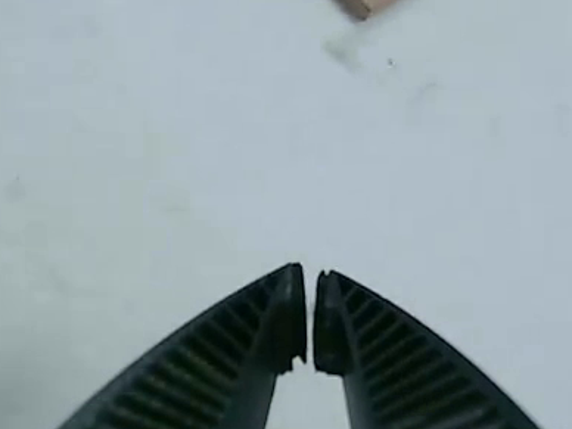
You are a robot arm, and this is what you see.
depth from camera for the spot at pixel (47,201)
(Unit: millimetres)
The depth of the spot at pixel (47,201) is 211mm.
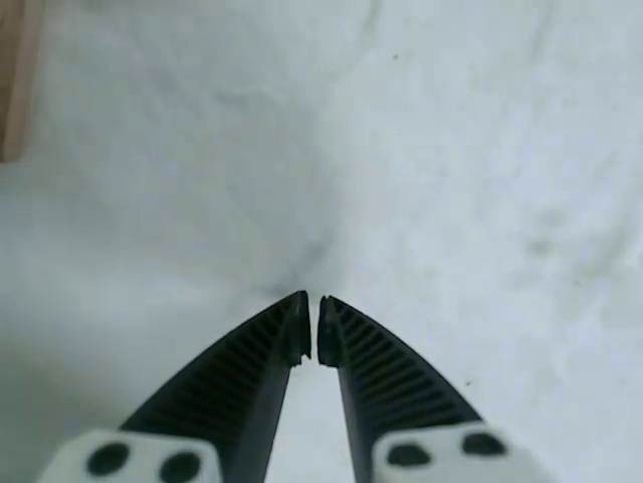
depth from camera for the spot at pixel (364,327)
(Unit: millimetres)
The depth of the spot at pixel (364,327) is 110mm.
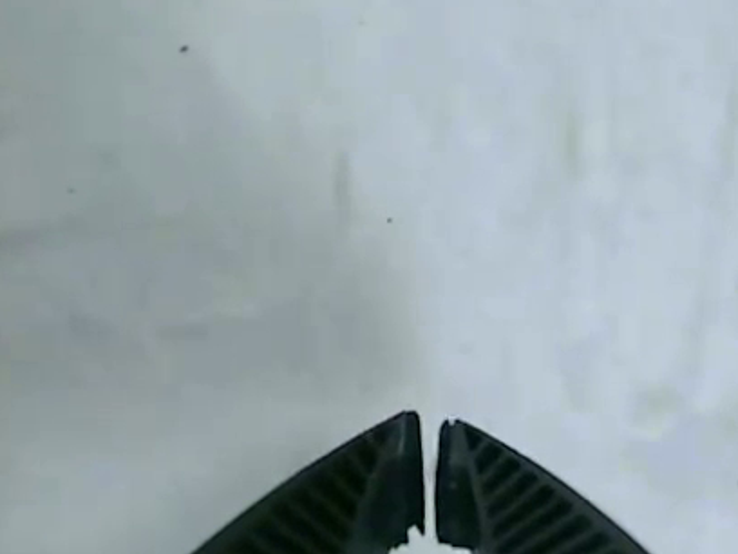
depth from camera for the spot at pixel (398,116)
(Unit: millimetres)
The depth of the spot at pixel (398,116) is 133mm.
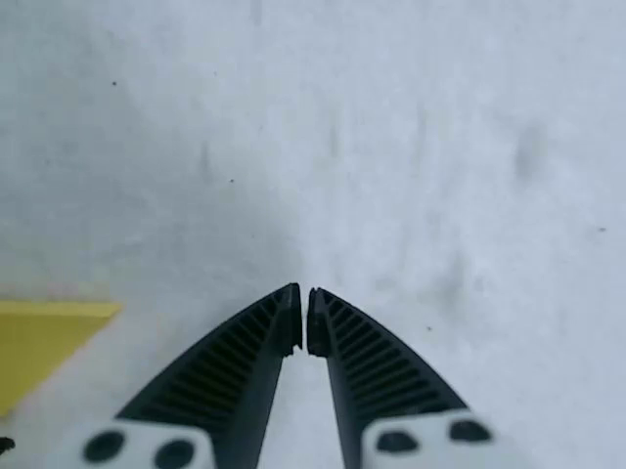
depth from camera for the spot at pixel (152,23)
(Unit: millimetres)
The depth of the spot at pixel (152,23) is 121mm.
